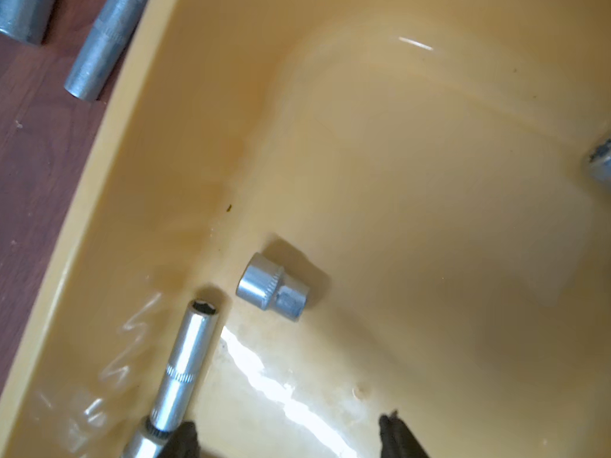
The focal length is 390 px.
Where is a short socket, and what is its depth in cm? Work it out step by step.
Position in the image: (268, 287)
Opposite edges: (244, 272), (304, 305)
Size in the image = √((304 − 244)² + (305 − 272)²) = 68 px
Physical size ≈ 2.2 cm
Distance from the camera = focal length × physical size / size in the image = 390 × 2.2 / 68 = 12.6 cm
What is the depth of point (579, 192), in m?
0.121
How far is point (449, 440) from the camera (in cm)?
13.2
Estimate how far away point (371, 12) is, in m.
0.122
